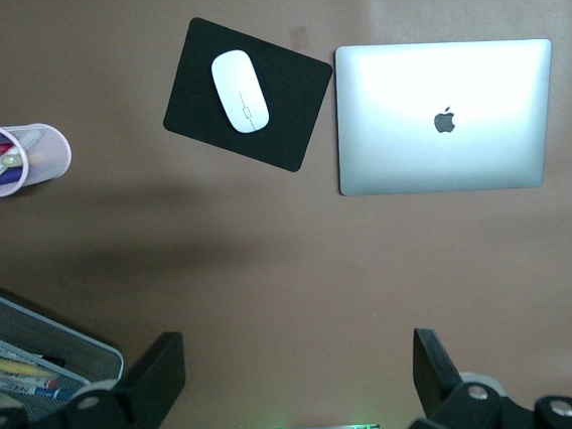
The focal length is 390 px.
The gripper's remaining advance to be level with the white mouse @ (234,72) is 38.0 cm.
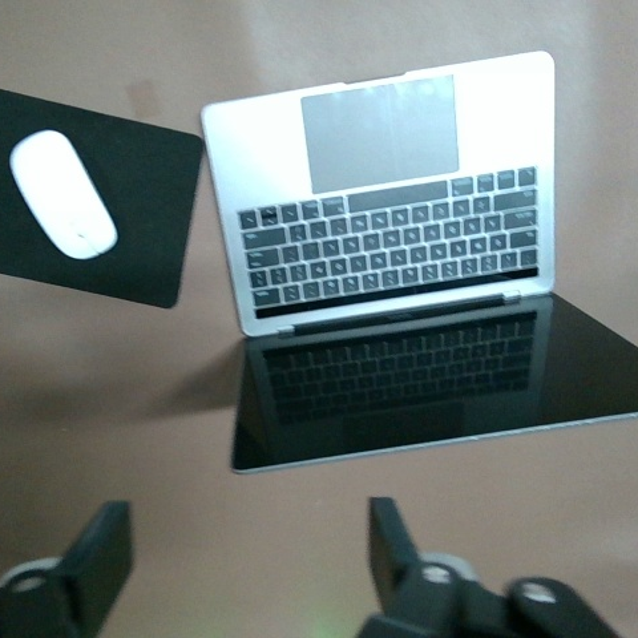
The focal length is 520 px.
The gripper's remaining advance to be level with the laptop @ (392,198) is 31.4 cm.
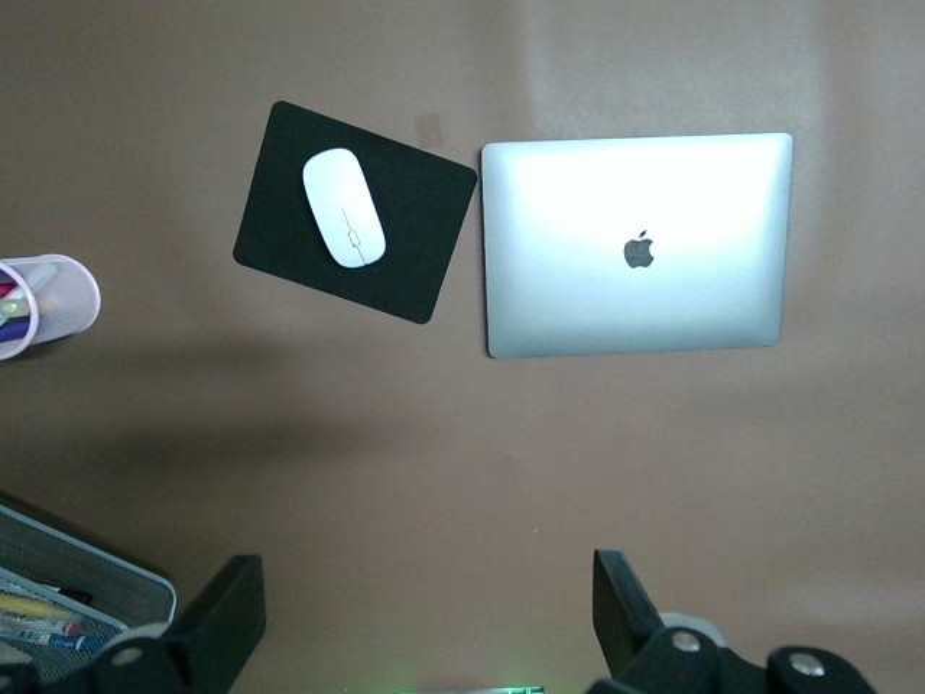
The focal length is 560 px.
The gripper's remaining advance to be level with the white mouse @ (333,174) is 37.8 cm.
